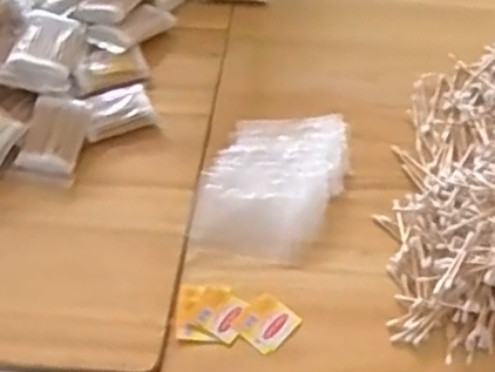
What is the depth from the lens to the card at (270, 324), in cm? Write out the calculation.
Opposite edges: (284, 304), (250, 345)
True size across the line of sight ≈ 4.5 cm
Size in pixels = sqrt((284 - 250)^2 + (345 - 304)^2) = 53 px
Focal length ≈ 750 px
Depth = focal length * true size / size in pixels = 750 * 4.5 / 53 = 63.7 cm
